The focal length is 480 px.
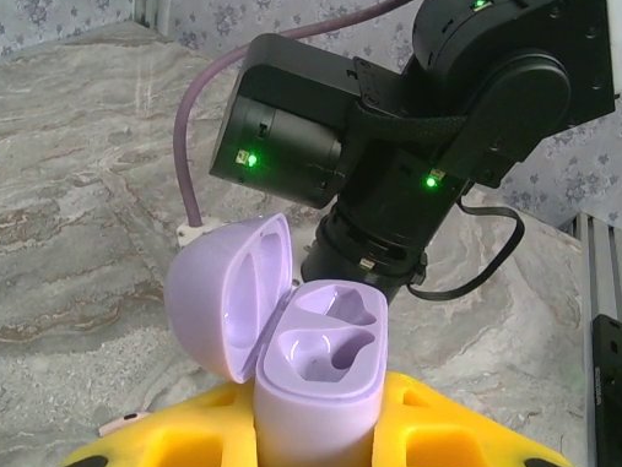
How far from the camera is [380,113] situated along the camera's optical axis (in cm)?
20.8

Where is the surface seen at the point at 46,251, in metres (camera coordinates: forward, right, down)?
(0.375, -0.209, 0.014)

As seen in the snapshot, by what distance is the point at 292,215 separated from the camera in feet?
1.616

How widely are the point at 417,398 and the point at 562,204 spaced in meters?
0.696

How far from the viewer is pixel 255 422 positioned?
7.1cm

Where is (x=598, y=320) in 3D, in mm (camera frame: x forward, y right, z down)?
(496, 296, 90)

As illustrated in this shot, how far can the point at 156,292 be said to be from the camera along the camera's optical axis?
1.239 ft

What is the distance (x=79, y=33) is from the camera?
671 millimetres

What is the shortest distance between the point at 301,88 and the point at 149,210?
28.1 cm

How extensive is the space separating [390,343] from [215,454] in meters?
0.355

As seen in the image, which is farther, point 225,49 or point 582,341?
point 225,49

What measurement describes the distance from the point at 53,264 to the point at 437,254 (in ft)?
1.193

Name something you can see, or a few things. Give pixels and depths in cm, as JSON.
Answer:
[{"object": "lilac charging case", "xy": [315, 435], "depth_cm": 6.7}]

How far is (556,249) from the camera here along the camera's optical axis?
58.6 centimetres

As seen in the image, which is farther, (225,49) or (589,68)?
(225,49)

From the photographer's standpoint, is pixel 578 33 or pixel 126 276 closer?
pixel 578 33

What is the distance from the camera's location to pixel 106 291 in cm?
36.6

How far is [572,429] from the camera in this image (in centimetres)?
39.4
